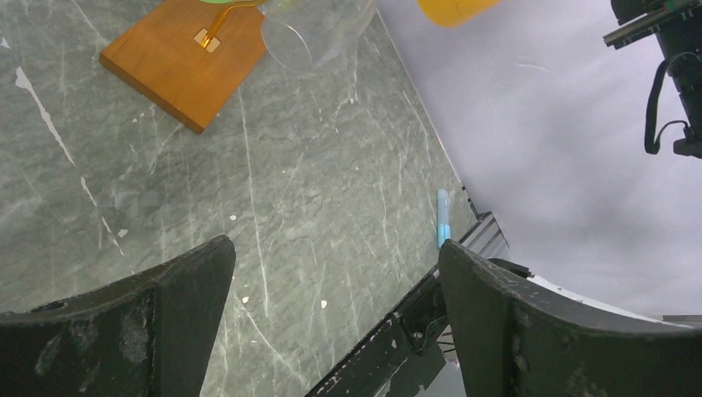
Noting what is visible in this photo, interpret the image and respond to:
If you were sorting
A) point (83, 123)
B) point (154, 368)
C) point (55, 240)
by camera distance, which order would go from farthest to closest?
point (83, 123), point (55, 240), point (154, 368)

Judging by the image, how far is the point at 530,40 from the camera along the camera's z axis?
2.018ft

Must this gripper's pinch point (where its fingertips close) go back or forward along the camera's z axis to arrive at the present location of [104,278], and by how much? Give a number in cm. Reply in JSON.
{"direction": "forward", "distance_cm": 17.2}

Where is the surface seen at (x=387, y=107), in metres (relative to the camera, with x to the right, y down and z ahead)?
(0.070, -0.171, 0.657)

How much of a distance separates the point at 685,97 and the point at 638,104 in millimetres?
336

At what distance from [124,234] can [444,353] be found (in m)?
0.485

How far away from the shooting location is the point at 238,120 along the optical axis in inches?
17.81

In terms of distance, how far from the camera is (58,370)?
60 mm

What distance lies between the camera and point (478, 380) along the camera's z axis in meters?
0.103

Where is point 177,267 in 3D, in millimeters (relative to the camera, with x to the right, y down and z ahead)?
(-51, 20, 104)

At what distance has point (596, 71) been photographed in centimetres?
57.1

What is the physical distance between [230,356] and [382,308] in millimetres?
227

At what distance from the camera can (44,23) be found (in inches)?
13.59

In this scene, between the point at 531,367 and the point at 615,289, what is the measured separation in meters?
0.774

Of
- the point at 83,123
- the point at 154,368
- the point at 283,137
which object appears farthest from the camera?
the point at 283,137

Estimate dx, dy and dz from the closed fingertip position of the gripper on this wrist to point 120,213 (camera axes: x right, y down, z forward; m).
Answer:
(-0.216, -0.005, 0.193)

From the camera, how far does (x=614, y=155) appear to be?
0.597m

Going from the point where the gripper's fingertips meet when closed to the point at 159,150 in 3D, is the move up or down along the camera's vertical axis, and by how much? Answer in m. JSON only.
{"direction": "up", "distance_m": 0.072}

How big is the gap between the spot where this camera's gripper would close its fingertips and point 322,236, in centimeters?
34.1

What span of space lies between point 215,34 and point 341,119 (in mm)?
216

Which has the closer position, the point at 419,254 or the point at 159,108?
the point at 159,108

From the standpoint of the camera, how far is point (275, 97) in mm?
501

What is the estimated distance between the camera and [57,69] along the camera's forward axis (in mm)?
342

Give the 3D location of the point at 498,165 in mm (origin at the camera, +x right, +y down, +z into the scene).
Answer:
(306, -74, 734)

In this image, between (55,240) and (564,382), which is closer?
(564,382)

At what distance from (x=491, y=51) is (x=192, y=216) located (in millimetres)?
594

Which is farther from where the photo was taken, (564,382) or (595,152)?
(595,152)
